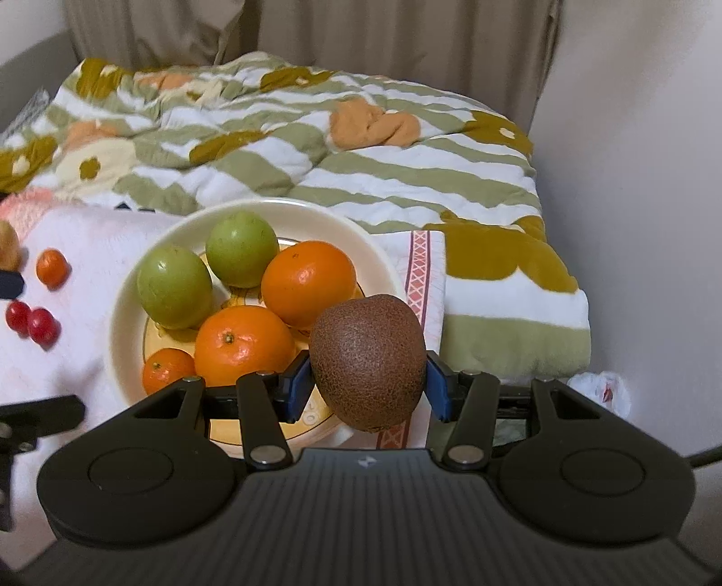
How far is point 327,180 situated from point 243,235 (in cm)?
46.7

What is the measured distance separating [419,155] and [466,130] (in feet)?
0.705

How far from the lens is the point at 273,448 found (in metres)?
0.060

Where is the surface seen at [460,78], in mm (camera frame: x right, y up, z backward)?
(367, 774, -1110)

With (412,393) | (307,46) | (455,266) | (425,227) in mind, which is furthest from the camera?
(307,46)

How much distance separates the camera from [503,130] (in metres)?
0.841

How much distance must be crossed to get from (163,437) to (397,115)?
82.9cm

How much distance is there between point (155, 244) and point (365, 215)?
1.119 feet

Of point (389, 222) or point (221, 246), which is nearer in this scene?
point (221, 246)

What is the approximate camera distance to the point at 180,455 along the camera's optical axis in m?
0.051

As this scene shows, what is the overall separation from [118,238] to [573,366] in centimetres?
52.9

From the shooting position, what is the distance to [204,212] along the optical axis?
0.795ft

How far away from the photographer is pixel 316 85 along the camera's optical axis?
3.000ft

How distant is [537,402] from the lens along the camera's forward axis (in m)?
0.074

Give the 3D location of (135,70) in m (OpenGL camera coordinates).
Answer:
(-1.040, 0.934, -1.039)

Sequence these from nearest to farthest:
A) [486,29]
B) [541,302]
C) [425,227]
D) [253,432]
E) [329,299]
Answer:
[253,432] < [329,299] < [541,302] < [425,227] < [486,29]

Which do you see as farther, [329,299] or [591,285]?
[591,285]

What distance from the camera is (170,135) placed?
0.691 metres

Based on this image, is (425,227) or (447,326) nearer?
(447,326)

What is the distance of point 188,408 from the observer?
7.2cm

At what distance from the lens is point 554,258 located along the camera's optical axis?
0.403 metres

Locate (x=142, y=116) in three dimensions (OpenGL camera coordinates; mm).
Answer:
(-656, 473, -750)

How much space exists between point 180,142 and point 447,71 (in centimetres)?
98.4
